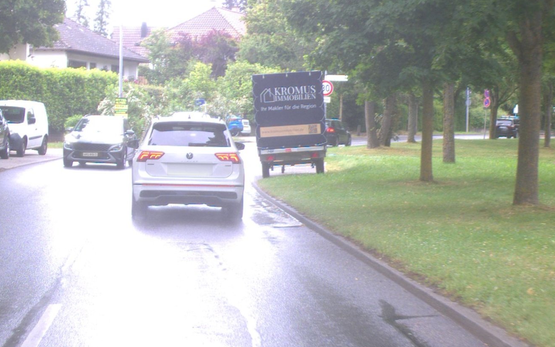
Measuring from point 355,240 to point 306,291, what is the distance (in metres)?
5.17

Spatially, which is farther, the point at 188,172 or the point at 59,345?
the point at 188,172

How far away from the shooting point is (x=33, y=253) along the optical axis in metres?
17.3

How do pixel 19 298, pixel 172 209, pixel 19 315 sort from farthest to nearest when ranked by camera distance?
pixel 172 209
pixel 19 298
pixel 19 315

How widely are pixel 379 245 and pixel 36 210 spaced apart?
29.9 feet

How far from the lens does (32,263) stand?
632 inches

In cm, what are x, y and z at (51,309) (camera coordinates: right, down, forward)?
(-188, 112, 1211)

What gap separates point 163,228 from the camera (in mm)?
21019

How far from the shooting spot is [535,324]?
10426mm

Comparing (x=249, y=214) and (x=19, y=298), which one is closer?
(x=19, y=298)

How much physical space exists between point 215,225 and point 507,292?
420 inches

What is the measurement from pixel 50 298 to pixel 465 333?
3.92m

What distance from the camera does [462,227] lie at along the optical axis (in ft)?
62.5

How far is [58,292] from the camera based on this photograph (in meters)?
13.6

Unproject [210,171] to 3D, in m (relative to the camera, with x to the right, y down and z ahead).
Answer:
(-1.02, -0.03, 22.34)

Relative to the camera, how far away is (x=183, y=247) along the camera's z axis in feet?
59.7

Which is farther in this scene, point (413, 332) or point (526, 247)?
point (526, 247)

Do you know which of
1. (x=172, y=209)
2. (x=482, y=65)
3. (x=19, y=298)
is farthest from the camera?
(x=482, y=65)

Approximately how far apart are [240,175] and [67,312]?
34.8ft

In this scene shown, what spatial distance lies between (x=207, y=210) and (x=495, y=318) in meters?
11.9

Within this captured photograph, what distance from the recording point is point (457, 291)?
1240cm

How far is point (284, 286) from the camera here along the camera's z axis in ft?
46.7

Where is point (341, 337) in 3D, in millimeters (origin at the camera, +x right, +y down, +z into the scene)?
(471, 1191, 10628)
